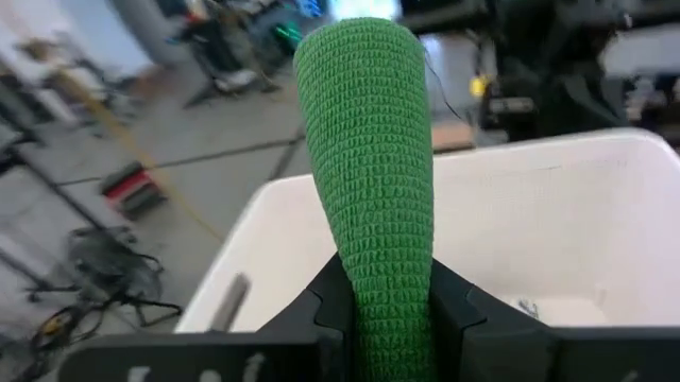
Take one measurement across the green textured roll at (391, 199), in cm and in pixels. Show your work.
True size ≈ 2.7 cm
Edges: (323, 206), (433, 195)
Size in pixels = sqrt((433 - 323)^2 + (206 - 195)^2) = 111 px
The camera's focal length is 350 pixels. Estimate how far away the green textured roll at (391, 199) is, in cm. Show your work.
Depth = focal length * true size / size in pixels = 350 * 2.7 / 111 = 8.5 cm
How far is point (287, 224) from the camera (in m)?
0.399
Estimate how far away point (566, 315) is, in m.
0.374
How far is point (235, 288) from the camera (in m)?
0.320
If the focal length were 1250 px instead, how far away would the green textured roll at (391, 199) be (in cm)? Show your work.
Depth = focal length * true size / size in pixels = 1250 * 2.7 / 111 = 30.4 cm
